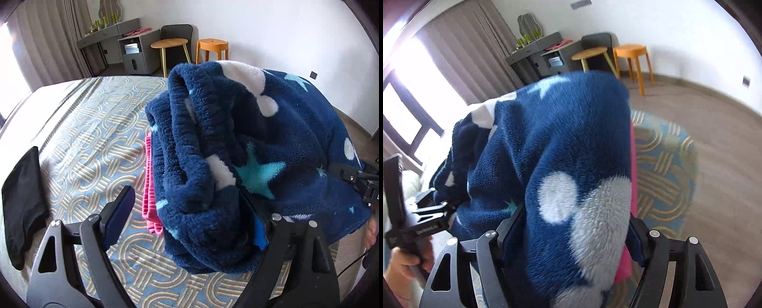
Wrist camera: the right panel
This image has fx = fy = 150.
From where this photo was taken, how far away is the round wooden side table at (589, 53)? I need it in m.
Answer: Looks like 1.176m.
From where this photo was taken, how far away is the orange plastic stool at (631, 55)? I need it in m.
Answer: Looks like 0.859m.
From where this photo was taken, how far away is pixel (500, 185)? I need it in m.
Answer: Looks like 0.118m.
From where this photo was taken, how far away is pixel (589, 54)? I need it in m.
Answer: Looks like 1.147m.
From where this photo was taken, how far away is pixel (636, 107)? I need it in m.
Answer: Looks like 1.064m.
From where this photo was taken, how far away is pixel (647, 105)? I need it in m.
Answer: Looks like 1.027m.
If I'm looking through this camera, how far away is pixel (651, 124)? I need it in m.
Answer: Maybe 0.160m.
